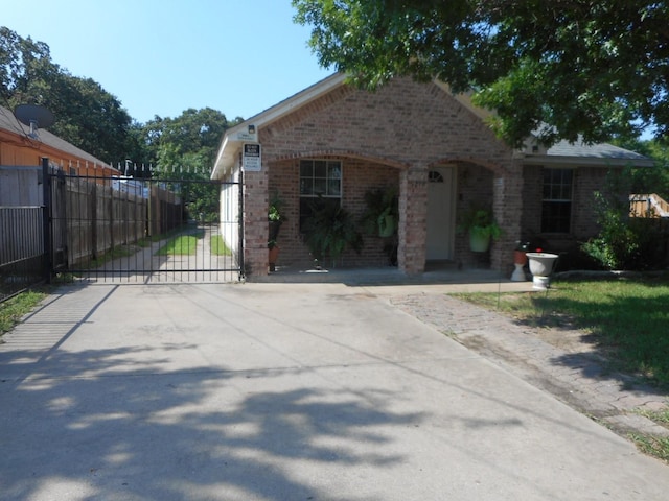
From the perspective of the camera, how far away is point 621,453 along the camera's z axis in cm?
364

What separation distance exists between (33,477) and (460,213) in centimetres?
1092

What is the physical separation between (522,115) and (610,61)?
65.4 inches

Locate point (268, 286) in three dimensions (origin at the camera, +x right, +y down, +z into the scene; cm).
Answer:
(-126, 68, 989)

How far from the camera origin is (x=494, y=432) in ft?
12.8

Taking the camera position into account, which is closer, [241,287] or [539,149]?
[241,287]

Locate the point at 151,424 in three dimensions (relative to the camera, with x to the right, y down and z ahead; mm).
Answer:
(-1361, 1291, 3869)

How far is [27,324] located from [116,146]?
1470 inches

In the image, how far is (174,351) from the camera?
18.8 feet

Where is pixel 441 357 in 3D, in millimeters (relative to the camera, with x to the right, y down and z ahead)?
(1177, 1177, 5730)

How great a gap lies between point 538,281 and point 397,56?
5.37 meters

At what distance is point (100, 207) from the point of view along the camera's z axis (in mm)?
13922

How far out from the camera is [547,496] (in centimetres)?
306

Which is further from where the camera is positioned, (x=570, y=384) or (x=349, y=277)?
(x=349, y=277)

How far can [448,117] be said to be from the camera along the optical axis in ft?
36.0

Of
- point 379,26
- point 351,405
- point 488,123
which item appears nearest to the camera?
point 351,405

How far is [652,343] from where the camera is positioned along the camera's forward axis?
6.05 meters

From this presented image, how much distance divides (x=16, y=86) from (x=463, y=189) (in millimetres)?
38388

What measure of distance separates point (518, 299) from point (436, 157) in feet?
11.6

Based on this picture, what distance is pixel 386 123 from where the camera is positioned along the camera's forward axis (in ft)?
34.7

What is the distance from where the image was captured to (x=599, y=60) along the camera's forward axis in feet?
22.9

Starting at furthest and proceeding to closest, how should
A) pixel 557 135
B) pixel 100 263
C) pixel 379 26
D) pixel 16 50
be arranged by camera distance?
1. pixel 16 50
2. pixel 100 263
3. pixel 557 135
4. pixel 379 26

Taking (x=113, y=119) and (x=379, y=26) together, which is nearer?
(x=379, y=26)
